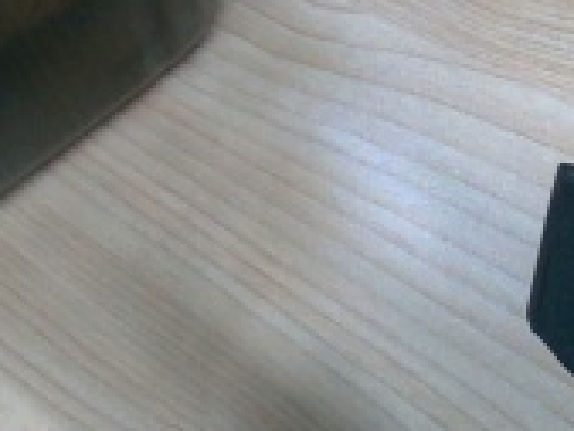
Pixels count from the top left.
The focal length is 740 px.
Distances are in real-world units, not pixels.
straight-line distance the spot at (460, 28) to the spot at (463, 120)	1 inch
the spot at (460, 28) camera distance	7 inches
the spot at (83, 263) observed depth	7 inches
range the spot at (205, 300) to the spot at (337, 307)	1 inch
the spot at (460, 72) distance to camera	7 inches
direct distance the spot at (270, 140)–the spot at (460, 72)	2 inches
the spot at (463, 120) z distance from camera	7 inches
